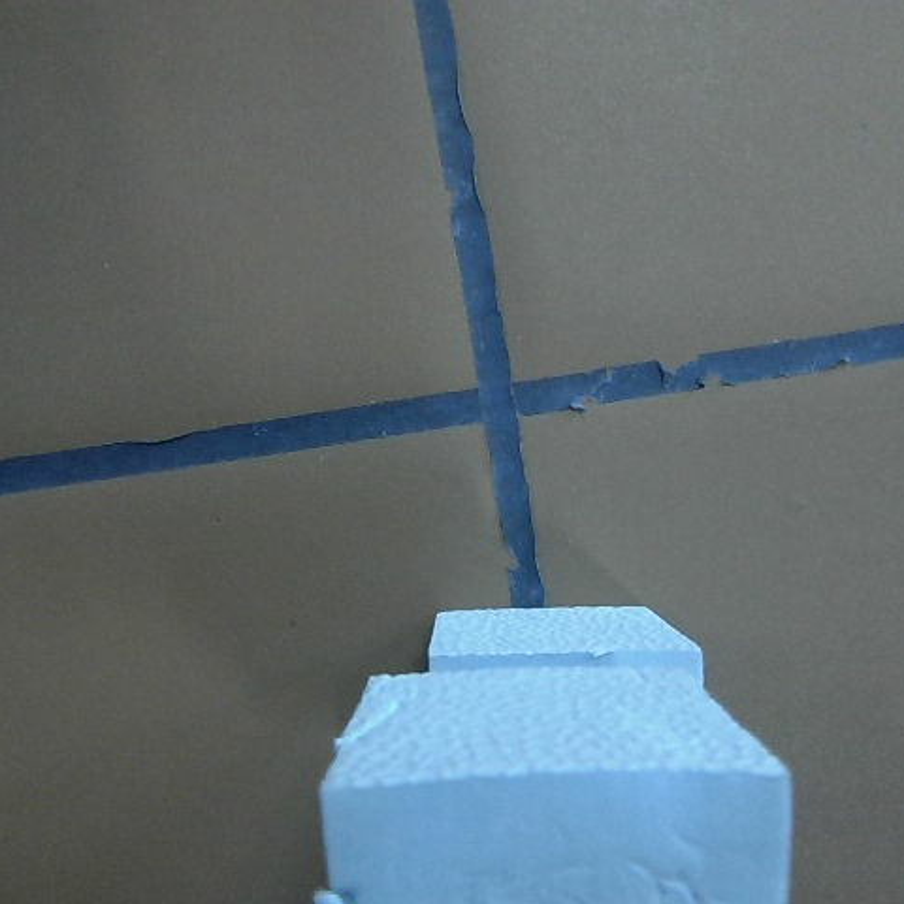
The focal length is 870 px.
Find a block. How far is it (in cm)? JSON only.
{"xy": [567, 782], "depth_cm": 12.5}
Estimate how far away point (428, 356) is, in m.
0.26
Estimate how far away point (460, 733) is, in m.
0.14
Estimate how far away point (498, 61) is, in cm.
25.7
